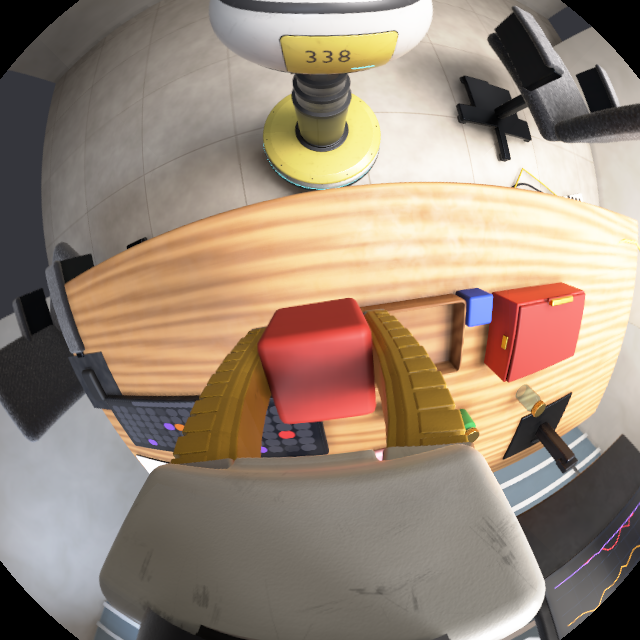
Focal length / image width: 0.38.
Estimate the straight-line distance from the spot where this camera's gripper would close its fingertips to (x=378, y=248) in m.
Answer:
0.295

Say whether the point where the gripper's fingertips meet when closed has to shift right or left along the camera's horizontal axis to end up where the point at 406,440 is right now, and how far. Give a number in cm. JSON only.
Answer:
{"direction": "right", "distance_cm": 2.4}

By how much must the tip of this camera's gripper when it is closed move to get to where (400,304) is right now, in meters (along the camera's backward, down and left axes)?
(-0.248, -0.041, -0.145)

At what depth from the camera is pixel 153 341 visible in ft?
1.567

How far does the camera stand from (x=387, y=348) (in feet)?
0.361

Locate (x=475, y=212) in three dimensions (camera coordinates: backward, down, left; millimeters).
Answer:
(-373, -211, -306)

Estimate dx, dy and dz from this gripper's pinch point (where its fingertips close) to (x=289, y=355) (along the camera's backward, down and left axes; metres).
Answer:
(0.049, 0.004, 0.015)

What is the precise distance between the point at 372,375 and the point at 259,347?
61mm

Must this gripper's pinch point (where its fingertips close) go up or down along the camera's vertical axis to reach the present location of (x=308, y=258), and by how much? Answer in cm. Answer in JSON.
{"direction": "up", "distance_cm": 12.1}

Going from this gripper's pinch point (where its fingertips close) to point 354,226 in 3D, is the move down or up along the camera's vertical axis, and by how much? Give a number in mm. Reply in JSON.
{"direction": "up", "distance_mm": 175}

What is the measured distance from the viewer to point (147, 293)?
0.437 m

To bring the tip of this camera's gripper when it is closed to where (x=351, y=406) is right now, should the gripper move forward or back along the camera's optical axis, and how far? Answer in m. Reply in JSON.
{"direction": "back", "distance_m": 0.037}

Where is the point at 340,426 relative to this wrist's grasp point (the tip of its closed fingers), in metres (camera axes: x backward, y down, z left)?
(-0.384, 0.248, -0.051)

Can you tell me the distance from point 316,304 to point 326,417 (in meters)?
0.073

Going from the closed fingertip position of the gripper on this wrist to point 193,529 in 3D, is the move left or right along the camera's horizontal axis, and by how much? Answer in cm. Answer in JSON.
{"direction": "left", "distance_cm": 2.4}

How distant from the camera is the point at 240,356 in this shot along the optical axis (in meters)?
0.125

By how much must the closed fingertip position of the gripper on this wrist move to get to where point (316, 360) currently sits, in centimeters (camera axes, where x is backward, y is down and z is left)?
(4.8, 0.7, 0.1)

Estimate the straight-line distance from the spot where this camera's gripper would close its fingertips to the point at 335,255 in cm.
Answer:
27.6

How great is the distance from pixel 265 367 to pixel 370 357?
5.5 centimetres

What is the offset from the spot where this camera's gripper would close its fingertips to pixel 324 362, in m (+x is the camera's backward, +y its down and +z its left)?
(0.048, 0.008, -0.003)
